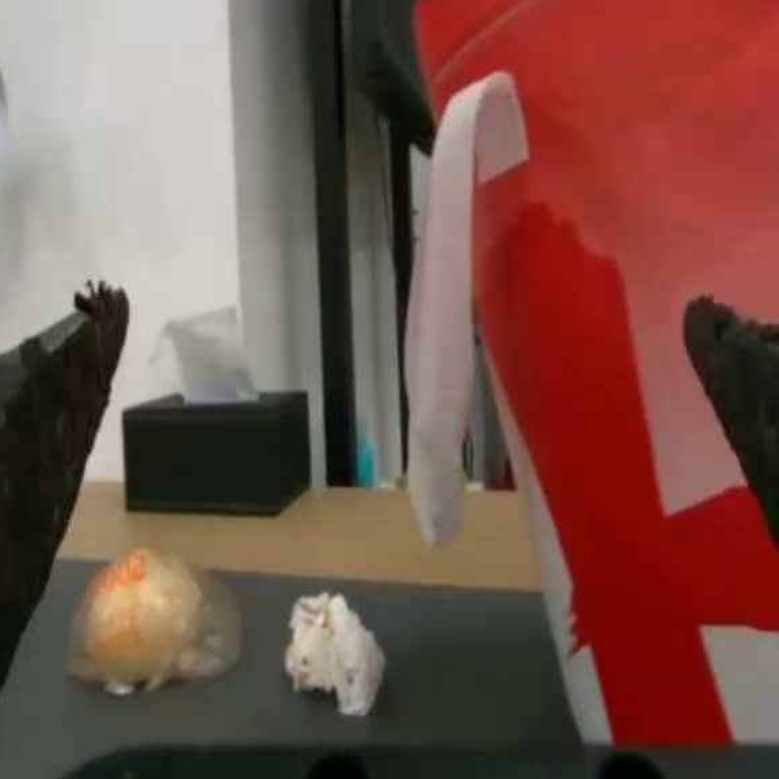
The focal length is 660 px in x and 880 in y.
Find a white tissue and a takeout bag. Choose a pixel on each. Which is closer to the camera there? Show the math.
White tissue: pixel (333, 654), depth ~ 41.0 cm
Takeout bag: pixel (709, 64), depth ~ 16.5 cm
Comparison: 16.5 < 41.0
Closer: takeout bag
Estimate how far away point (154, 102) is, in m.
0.931
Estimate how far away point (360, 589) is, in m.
0.550
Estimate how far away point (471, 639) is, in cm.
46.2
